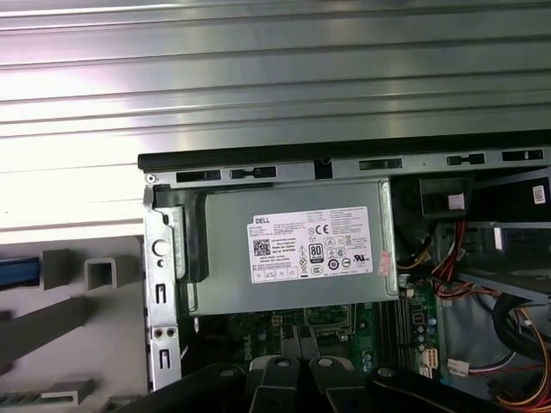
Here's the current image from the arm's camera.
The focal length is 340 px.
I want to know how far the grey rack at (95, 275) is from the camera. Use a full sentence.
Answer: The grey rack at (95, 275) is at a depth of 0.333 m.
What's the camera's distance to the point at (494, 312)? Use a full sentence.
Answer: The z-distance from the camera to the point at (494, 312) is 0.321 m.
Work out how far the case at (259, 160) is from the camera's viewpoint. Use a full sentence.
Answer: The camera is separated from the case at (259, 160) by 0.207 m.
Give the 3D distance separating the case at (259, 160) and the point at (260, 390). Use a full sentence.
Answer: Going straight from the case at (259, 160) to the point at (260, 390) covers 0.139 m.
How far away from the viewer does the point at (280, 208) sit? Use a full sentence.
Answer: The scene depth at the point at (280, 208) is 0.216 m.
What's the distance from my viewpoint to the point at (238, 77)? Use a full sentence.
Answer: In this image, the depth of the point at (238, 77) is roughly 0.382 m.
Are the camera and the point at (303, 169) more than 0.1 m apart?
Answer: Yes.
